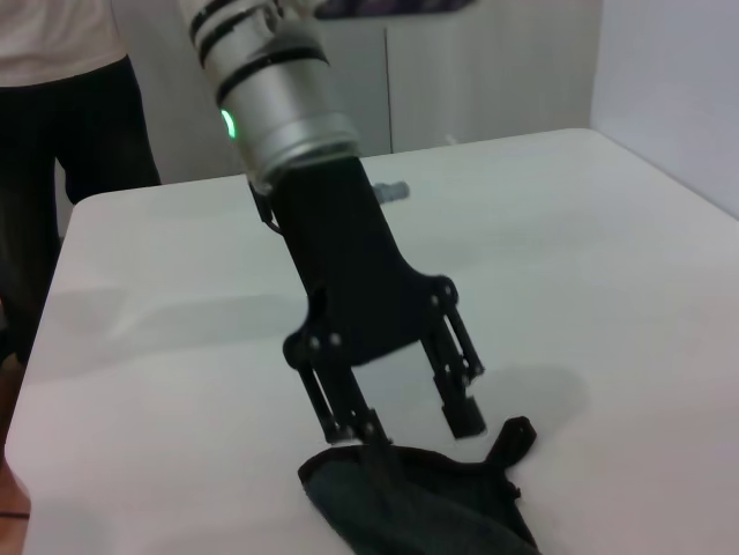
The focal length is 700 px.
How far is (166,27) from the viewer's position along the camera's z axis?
150.9 centimetres

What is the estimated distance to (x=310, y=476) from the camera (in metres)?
0.376

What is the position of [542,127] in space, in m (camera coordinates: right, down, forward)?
(0.289, -0.266, 1.233)

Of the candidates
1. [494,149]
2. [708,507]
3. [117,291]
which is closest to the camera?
[708,507]

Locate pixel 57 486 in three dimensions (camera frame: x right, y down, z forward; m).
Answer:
(-0.184, 0.118, 0.405)

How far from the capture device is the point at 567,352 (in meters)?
0.473

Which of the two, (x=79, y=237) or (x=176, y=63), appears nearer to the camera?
(x=79, y=237)

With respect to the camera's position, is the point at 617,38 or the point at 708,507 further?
the point at 617,38

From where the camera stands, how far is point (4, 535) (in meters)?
1.362

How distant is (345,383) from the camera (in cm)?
29.9

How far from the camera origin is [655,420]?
416mm

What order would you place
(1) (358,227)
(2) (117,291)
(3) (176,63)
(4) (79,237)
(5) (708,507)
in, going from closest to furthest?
1. (1) (358,227)
2. (5) (708,507)
3. (2) (117,291)
4. (4) (79,237)
5. (3) (176,63)

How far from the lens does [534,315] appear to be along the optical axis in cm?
51.0

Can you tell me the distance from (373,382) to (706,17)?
42.6 cm

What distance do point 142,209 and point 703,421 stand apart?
1.783ft

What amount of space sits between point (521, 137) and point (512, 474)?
489 mm

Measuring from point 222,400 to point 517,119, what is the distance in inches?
38.53

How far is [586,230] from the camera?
1.990 feet

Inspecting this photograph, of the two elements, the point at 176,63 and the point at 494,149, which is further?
the point at 176,63

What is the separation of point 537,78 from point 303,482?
39.30 inches

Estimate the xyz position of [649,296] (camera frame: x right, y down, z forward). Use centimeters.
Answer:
(20.1, 1.3, 52.1)

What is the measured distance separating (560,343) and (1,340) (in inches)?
60.27

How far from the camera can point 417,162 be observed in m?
0.747
